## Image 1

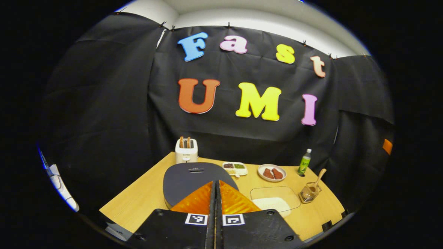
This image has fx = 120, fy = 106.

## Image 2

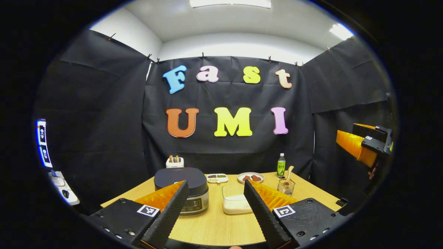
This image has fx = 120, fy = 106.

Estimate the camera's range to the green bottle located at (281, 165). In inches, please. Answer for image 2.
27.8

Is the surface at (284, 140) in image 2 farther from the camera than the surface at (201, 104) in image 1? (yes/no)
yes

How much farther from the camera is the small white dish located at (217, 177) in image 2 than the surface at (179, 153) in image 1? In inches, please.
8.7

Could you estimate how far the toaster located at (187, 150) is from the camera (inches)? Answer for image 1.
21.5

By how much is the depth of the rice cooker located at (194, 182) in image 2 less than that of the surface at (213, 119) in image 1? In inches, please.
17.7

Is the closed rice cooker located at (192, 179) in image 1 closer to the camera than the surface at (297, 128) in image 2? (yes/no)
yes

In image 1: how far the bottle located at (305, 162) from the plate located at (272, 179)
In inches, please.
10.1

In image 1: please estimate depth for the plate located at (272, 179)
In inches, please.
20.8

